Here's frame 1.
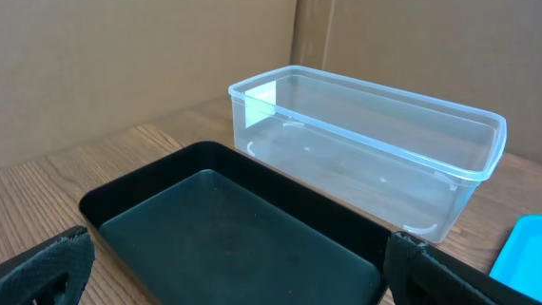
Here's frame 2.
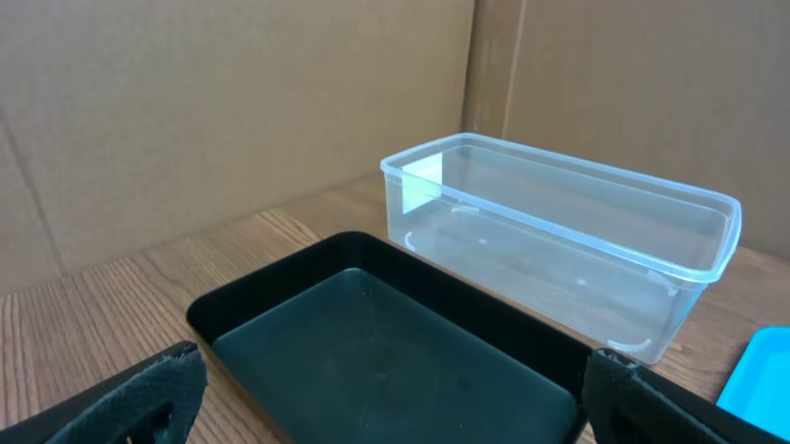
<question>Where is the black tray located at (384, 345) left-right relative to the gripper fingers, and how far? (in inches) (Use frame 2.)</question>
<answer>Maybe 0.4 inches left.</answer>
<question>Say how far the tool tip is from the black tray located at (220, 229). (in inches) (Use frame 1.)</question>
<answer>I estimate 9.9 inches.</answer>
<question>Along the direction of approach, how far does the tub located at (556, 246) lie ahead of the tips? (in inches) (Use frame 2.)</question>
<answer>About 8.5 inches.</answer>
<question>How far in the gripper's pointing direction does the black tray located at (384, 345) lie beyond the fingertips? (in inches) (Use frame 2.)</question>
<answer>The black tray located at (384, 345): 7.3 inches.</answer>
